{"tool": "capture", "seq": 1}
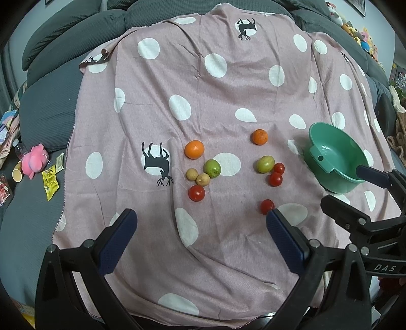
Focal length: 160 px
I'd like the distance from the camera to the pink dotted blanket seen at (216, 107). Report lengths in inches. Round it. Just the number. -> 16
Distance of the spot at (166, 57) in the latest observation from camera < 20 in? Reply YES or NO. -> YES
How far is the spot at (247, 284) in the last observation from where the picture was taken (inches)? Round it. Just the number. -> 6
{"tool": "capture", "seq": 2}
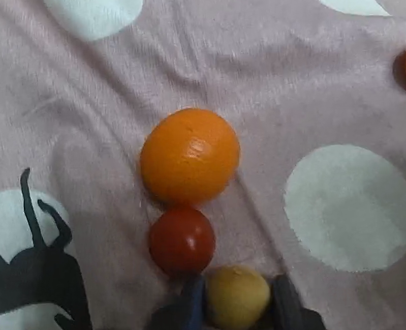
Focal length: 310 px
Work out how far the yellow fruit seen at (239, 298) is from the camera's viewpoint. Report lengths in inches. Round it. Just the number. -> 4
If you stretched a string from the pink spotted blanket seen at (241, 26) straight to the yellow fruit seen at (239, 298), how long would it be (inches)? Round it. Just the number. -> 6
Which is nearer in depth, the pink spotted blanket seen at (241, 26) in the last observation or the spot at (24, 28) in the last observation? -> spot at (24, 28) in the last observation
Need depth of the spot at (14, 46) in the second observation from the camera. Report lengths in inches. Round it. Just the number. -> 5
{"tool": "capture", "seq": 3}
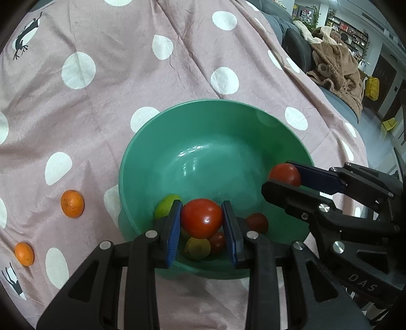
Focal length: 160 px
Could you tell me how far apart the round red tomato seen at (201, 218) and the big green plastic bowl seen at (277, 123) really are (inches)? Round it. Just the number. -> 6
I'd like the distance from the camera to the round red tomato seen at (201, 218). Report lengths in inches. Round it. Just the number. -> 4
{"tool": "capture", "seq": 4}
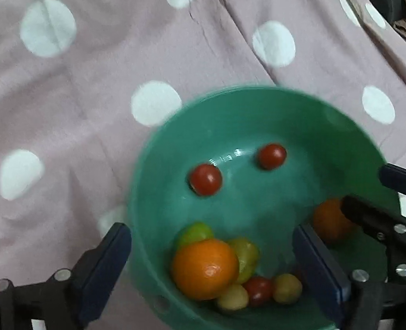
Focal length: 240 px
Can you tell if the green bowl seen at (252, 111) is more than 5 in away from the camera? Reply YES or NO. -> YES
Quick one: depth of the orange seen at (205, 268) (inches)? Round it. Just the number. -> 6
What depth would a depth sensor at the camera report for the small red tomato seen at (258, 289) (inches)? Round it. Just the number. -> 6
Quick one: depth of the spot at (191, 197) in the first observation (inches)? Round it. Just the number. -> 11
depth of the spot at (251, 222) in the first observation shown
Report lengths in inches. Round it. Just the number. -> 9
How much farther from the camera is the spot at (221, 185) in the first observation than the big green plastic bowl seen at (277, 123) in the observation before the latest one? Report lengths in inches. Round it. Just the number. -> 5
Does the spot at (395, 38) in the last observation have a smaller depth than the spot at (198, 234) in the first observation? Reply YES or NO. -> NO
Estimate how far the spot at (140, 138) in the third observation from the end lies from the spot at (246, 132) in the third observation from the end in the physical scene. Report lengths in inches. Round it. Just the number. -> 2
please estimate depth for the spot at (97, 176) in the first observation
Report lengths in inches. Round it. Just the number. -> 12
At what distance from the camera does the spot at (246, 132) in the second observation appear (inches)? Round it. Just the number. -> 7
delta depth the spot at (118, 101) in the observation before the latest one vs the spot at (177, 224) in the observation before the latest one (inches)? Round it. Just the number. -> 6
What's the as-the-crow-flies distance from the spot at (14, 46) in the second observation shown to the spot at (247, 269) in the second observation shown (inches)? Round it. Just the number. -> 6
